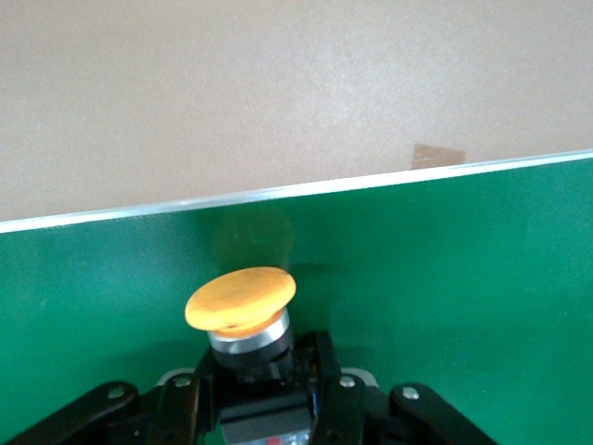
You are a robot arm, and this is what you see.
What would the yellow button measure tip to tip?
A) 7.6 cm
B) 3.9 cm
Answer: B
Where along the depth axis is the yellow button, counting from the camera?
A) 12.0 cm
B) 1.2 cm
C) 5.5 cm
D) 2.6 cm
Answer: A
